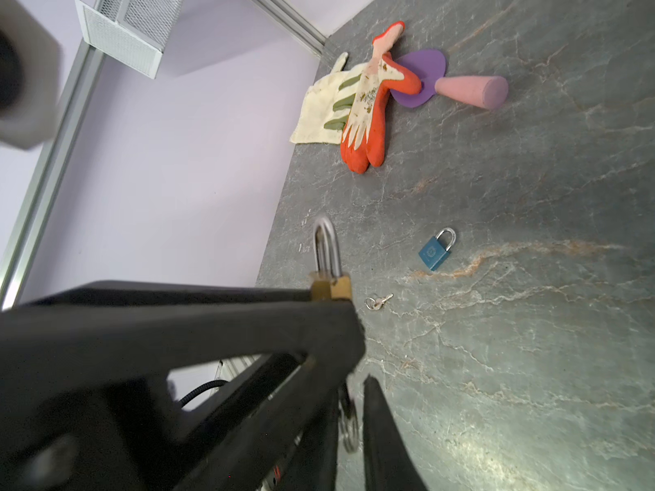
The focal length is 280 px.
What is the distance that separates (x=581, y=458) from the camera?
0.164 meters

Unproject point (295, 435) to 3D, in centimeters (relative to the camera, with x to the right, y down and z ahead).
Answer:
(-0.7, 4.4, 7.1)

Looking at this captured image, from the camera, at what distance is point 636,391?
0.491ft

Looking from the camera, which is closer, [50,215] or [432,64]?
[432,64]

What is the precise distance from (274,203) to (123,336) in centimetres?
66.0

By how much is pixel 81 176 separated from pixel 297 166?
0.391 metres

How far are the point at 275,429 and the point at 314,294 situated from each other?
0.033 metres

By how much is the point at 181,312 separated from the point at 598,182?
0.864 feet

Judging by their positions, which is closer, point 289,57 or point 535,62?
point 535,62

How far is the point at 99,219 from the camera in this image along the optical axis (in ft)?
1.813

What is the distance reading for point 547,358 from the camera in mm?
187

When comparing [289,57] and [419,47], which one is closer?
[419,47]

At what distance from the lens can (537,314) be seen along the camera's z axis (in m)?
0.197

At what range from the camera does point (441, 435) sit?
238mm

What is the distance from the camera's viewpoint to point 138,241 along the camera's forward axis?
1.913ft

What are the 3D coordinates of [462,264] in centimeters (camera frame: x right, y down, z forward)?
(13.1, 1.7, 25.5)

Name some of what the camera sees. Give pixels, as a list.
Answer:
- steel key ring (350, 429)

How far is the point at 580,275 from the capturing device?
18.1 cm
